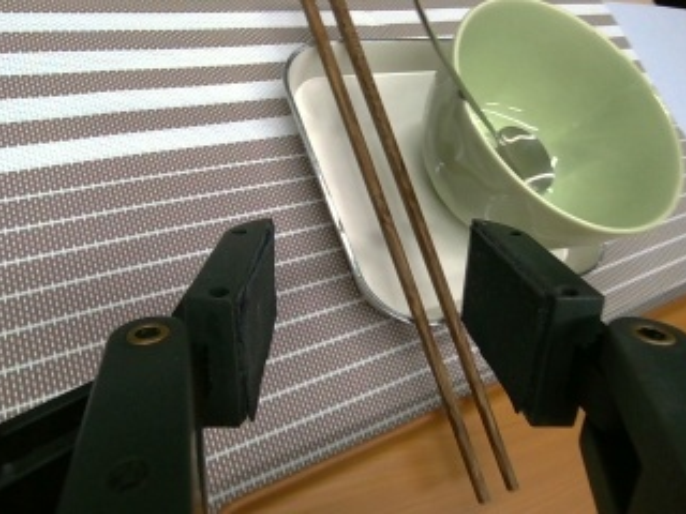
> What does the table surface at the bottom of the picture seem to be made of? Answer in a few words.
Wood
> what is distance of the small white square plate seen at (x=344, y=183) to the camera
22.3 cm
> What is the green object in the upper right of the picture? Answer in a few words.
A light green bowl
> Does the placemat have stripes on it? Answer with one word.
Yes
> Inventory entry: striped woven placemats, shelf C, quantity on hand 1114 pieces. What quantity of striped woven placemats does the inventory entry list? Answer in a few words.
1114 pieces
